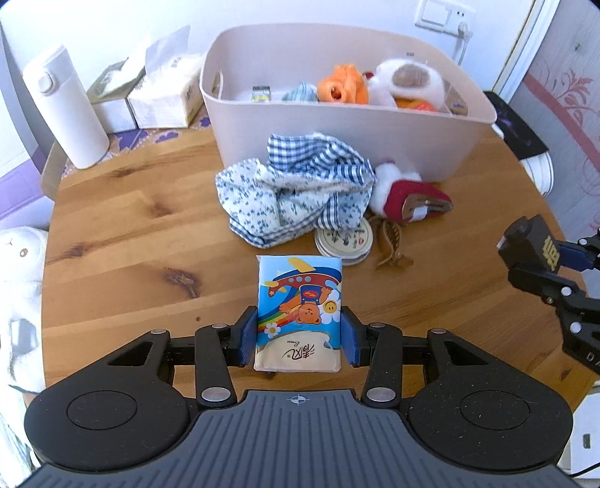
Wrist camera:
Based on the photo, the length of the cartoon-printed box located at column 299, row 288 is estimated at 2.3 inches.
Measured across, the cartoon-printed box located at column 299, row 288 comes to 1.6 inches.
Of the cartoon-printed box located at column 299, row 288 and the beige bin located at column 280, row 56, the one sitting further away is the beige bin.
